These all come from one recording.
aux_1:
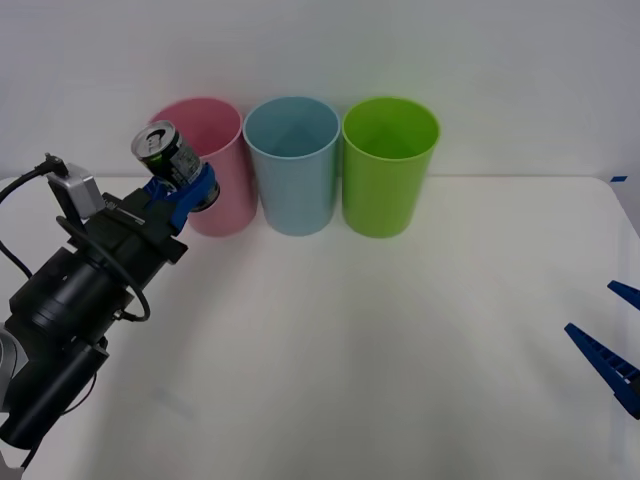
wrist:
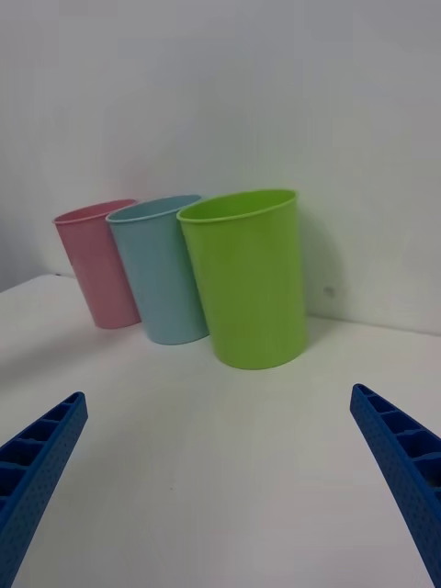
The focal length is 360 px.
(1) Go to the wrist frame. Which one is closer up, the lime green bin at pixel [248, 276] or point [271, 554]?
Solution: That would be point [271, 554].
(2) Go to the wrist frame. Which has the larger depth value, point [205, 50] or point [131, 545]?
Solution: Point [205, 50], I'd say.
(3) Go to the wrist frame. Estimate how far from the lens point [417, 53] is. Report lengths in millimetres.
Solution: It's roughly 384 millimetres from the lens.
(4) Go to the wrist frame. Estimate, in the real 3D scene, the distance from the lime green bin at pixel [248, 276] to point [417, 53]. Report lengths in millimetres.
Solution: Looks like 302 millimetres.
